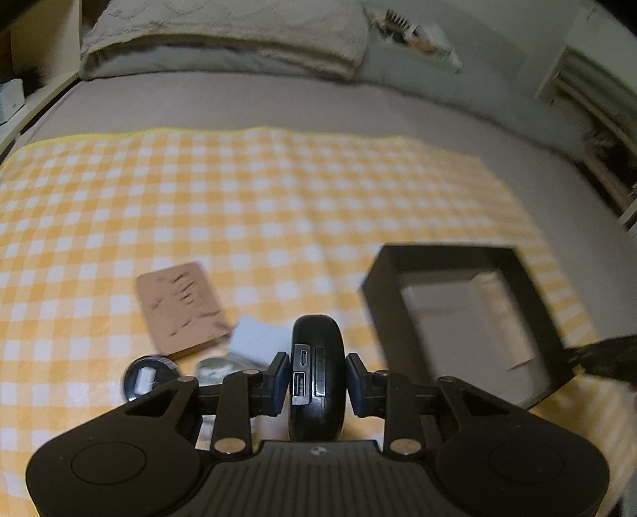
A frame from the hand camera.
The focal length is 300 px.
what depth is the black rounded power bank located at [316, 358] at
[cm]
14.2 centimetres, roughly.
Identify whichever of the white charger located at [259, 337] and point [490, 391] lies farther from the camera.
Point [490, 391] is the farther one.
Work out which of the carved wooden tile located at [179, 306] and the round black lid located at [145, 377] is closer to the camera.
The round black lid, it seems.
